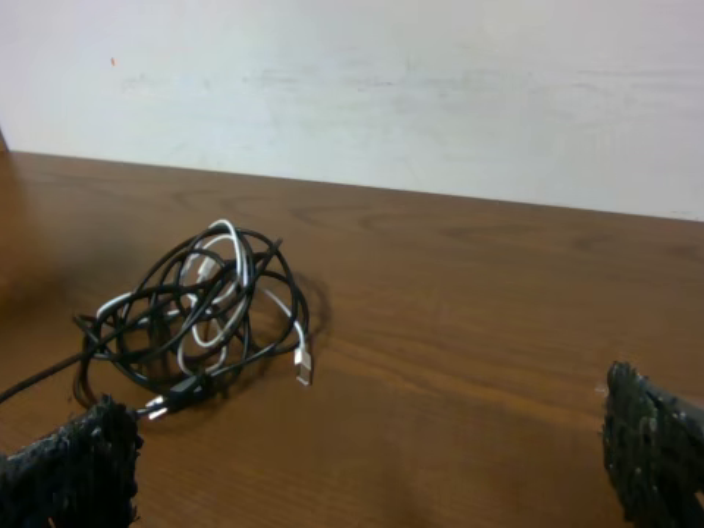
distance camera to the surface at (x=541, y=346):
36.1 cm
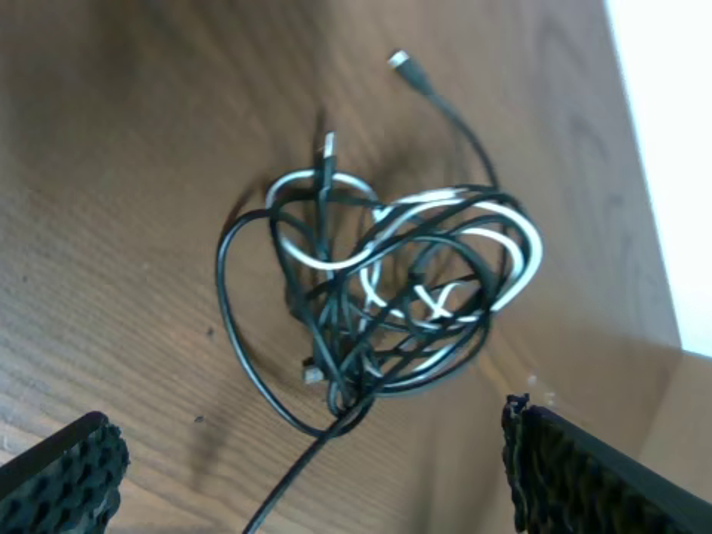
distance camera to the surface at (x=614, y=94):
50.4 cm
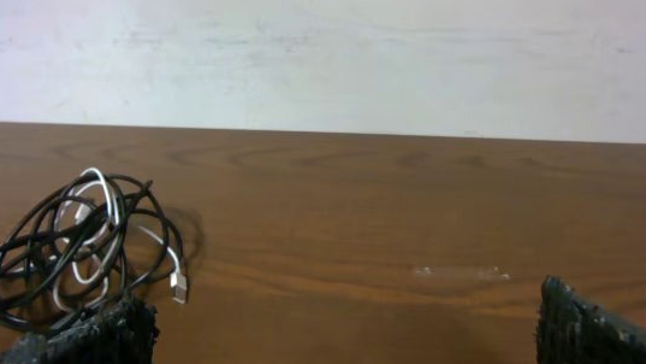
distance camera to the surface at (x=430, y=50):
54.0 cm
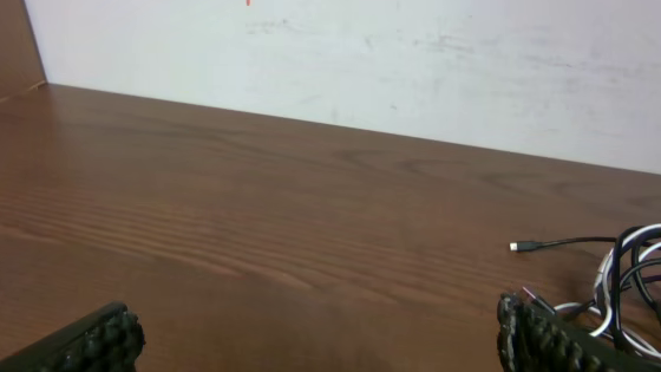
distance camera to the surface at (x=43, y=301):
28.0 cm
